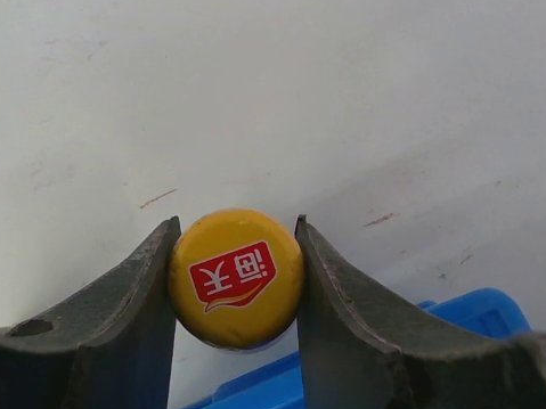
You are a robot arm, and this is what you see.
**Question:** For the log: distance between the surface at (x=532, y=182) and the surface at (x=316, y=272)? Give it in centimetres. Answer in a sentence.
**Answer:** The distance separating the surface at (x=532, y=182) and the surface at (x=316, y=272) is roughly 26.5 centimetres.

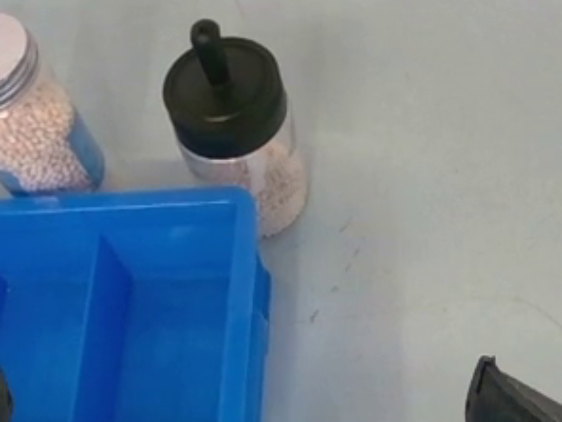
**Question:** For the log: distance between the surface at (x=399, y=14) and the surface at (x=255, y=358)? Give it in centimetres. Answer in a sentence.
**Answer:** The distance separating the surface at (x=399, y=14) and the surface at (x=255, y=358) is roughly 28.7 centimetres.

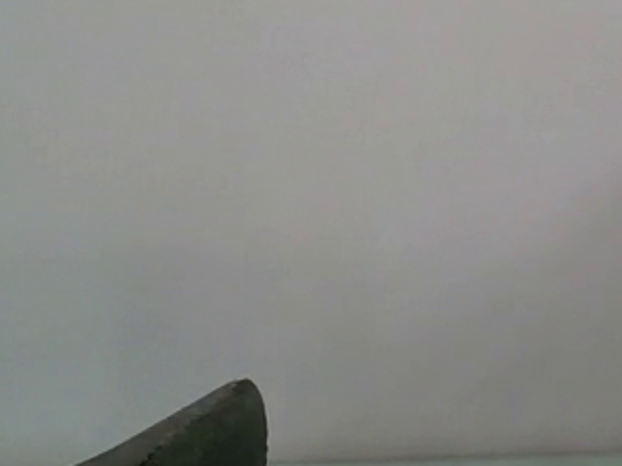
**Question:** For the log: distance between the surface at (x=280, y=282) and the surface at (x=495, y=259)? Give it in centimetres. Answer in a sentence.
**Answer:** The distance separating the surface at (x=280, y=282) and the surface at (x=495, y=259) is roughly 15.0 centimetres.

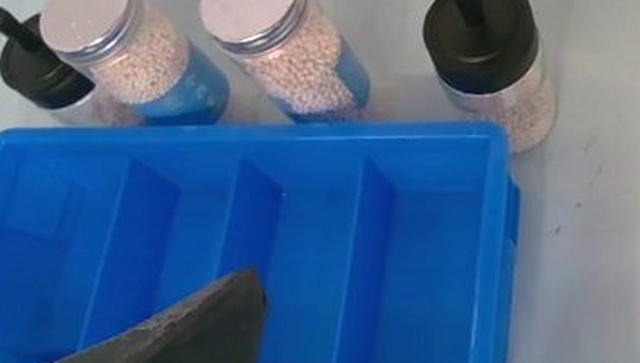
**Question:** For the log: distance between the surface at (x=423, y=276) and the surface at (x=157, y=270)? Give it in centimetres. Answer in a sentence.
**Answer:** The distance separating the surface at (x=423, y=276) and the surface at (x=157, y=270) is roughly 18.9 centimetres.

